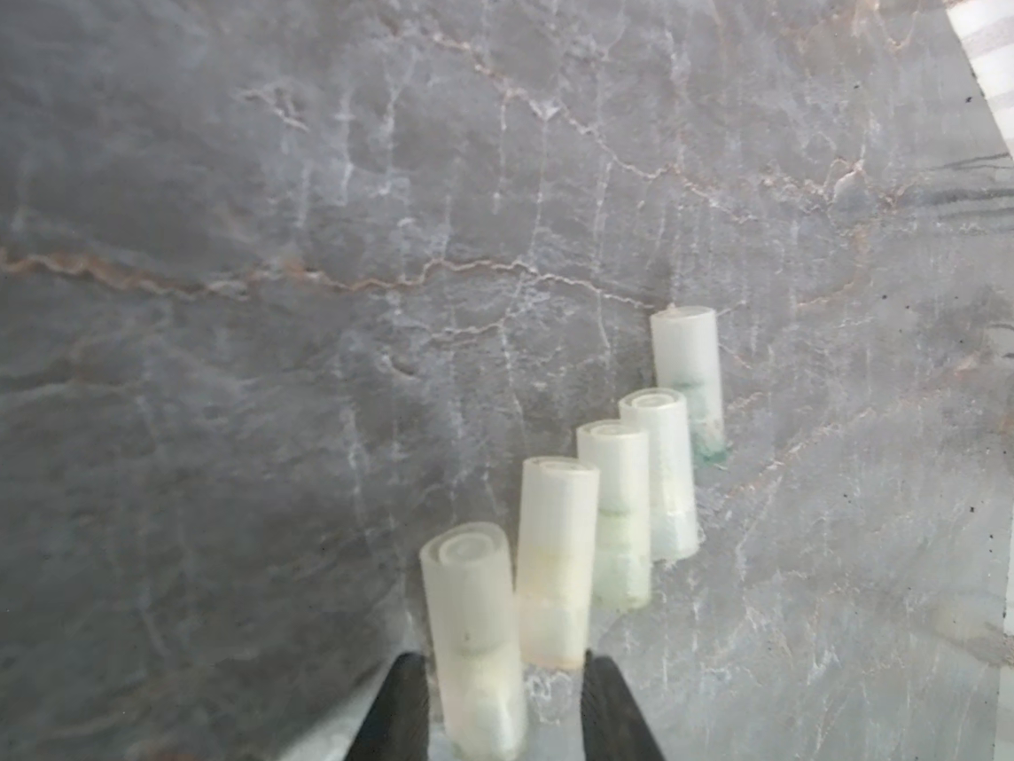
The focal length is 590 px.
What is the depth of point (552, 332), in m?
0.127
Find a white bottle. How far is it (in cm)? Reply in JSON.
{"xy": [464, 558], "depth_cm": 10.3}
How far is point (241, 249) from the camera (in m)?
0.084
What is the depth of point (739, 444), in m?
0.184
